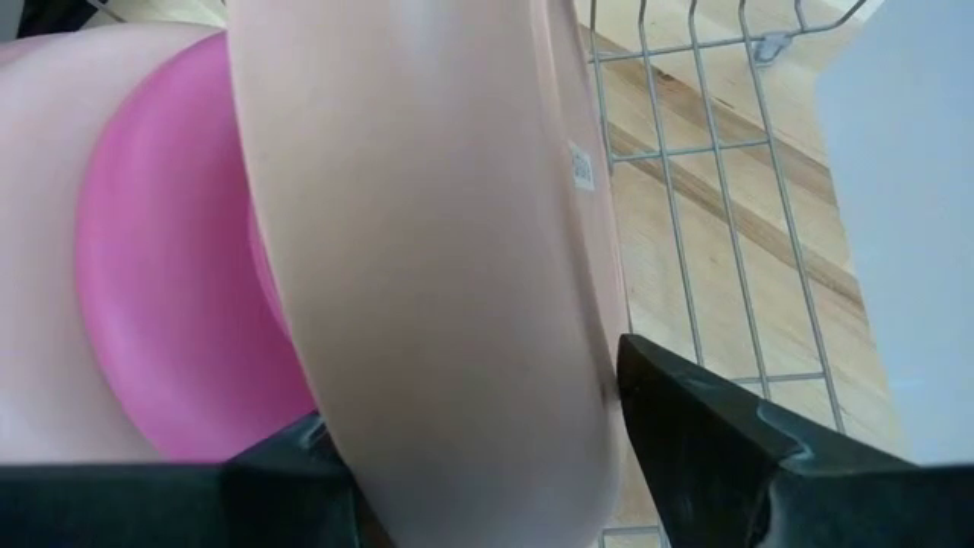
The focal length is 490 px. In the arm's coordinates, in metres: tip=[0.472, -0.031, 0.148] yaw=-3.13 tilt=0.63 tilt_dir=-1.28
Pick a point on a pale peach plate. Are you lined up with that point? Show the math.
Pale peach plate: at (442, 229)
Going straight down, the gripper lands at: (532, 355)
Error right in the picture ≈ -0.006 m
Error up in the picture ≈ 0.012 m
Picture right, in the arm's axes = (cos(yaw), sin(yaw)) = (cos(-3.13), sin(-3.13)) = (-1.000, -0.012)
Picture up, in the arm's axes = (-sin(yaw), cos(yaw)) = (0.012, -1.000)
Move = error right * picture right + error up * picture up = -0.006 * (-1.000, -0.012) + 0.012 * (0.012, -1.000) = (0.006, -0.012) m
Target = tip + move = (0.472, -0.031) + (0.006, -0.012) = (0.478, -0.043) m
Distance to move = sqrt(0.006^2 + (-0.012)^2) = 0.013 m
Lined up (within 0.02 m)? 0.013 < 0.02, so yes
